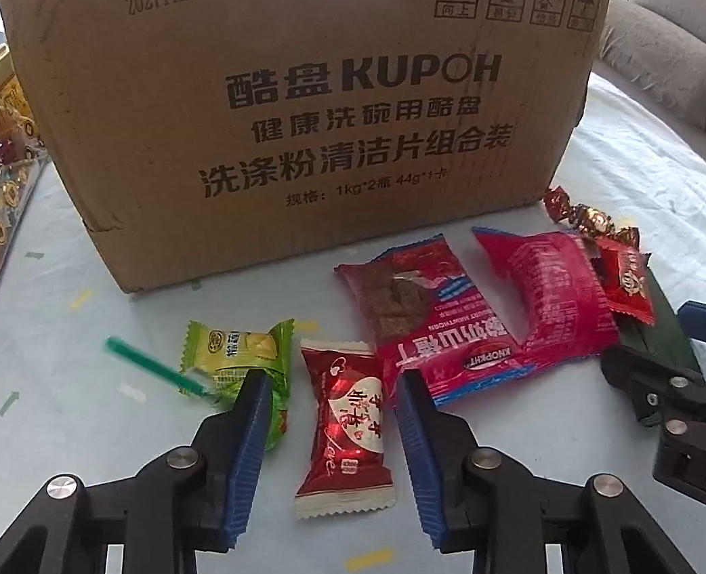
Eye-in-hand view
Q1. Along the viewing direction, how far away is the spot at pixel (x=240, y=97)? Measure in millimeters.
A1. about 120 mm

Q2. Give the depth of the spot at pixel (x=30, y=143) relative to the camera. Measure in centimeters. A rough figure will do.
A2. about 23 cm

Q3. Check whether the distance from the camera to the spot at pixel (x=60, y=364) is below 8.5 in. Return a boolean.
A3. true

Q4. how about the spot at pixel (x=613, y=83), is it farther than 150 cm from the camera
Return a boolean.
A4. false

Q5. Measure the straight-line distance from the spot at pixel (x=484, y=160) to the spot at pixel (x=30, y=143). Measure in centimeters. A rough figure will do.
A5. about 30 cm

